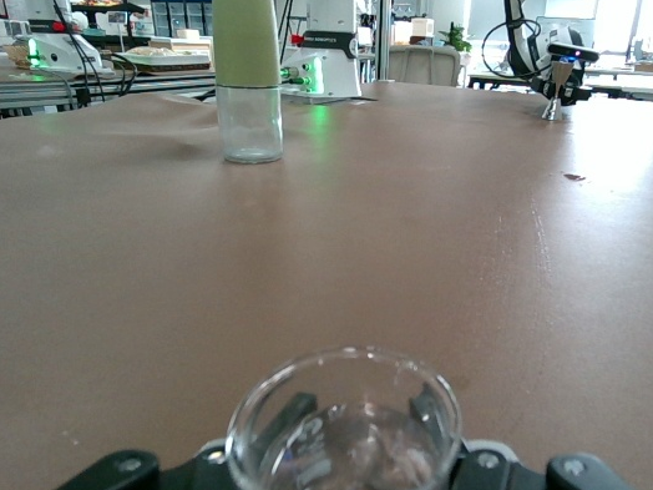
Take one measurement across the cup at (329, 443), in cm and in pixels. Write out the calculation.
Actual size ≈ 6.0 cm
Edge pixels: (227, 443), (460, 443)
Size in the image = 460 - 227 = 233 px
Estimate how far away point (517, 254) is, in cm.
34.3
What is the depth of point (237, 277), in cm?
29.2
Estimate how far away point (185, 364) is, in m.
0.21
